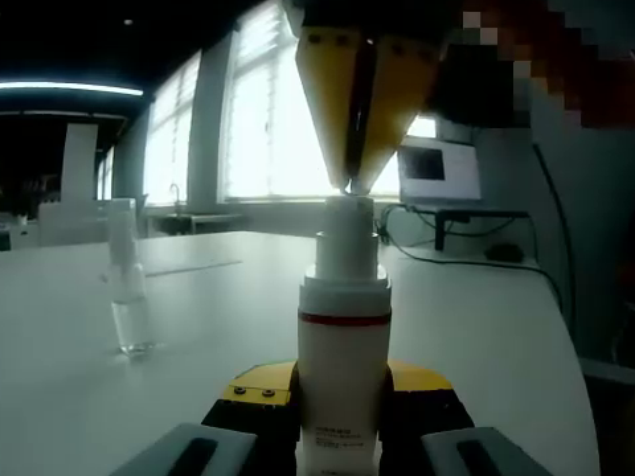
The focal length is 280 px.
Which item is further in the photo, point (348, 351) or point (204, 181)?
point (204, 181)

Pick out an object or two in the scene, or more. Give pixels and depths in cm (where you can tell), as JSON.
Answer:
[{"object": "white worktop", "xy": [54, 345]}, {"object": "pump bottle", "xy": [343, 372], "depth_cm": 8.2}]

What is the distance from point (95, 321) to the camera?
23.2 cm

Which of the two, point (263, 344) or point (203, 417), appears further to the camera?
point (263, 344)

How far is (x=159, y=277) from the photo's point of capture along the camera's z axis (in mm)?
454

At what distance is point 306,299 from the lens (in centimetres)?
8.3

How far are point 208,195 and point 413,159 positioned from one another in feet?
5.956

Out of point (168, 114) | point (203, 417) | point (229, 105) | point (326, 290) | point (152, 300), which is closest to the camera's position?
point (326, 290)

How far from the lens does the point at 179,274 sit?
19.04 inches

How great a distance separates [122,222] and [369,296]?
191mm

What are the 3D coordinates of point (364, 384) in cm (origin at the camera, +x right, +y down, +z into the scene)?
(1.5, 4.8, 8.2)

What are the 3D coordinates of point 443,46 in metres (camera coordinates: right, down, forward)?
(0.042, -0.065, 0.071)

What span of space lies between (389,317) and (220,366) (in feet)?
0.490

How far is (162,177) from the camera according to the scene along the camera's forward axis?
2.837m

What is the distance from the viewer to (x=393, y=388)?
0.082 meters

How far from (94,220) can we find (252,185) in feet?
3.787

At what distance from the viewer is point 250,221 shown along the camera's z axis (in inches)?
76.04

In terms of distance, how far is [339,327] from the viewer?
0.080m
